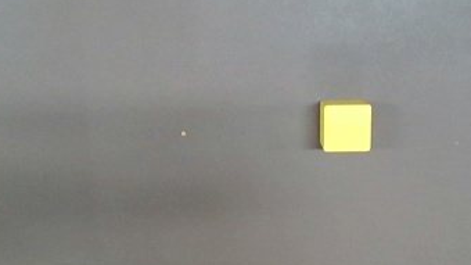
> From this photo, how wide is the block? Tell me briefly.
Something like 0.055 m.
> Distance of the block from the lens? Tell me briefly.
Somewhere near 0.561 m.
